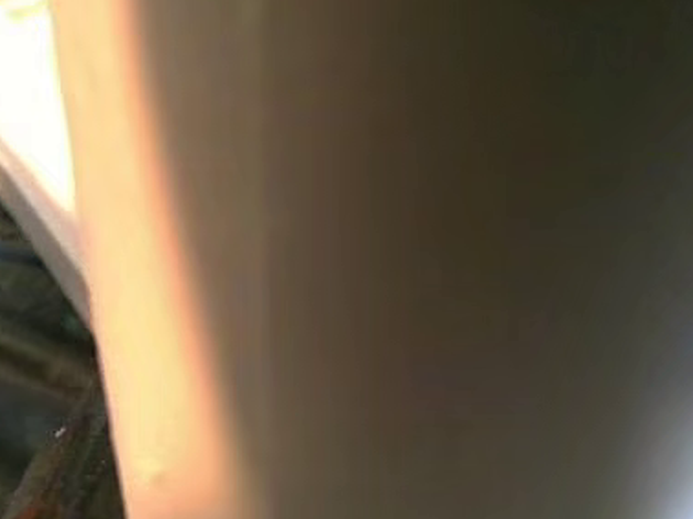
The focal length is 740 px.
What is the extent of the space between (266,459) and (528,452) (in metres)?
0.018

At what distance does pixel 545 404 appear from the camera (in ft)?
0.166

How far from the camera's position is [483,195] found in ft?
0.144

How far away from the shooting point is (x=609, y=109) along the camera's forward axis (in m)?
0.042

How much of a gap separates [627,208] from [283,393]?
0.024 m

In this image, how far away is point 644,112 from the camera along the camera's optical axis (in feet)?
0.140

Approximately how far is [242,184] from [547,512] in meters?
0.033

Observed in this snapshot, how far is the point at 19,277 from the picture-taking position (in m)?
0.295

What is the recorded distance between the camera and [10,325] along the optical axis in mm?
272

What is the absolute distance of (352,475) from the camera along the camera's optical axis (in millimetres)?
52

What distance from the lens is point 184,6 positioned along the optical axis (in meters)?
0.042

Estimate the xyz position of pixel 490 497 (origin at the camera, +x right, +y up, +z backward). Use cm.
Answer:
(1.0, -1.7, -5.4)

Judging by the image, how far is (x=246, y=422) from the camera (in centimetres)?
5.2

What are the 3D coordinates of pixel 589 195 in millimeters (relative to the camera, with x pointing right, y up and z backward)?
(14, 4, -44)

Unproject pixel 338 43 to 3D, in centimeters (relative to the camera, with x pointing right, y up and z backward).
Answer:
(0.0, 1.2, -4.0)

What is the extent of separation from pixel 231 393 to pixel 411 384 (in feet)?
0.041
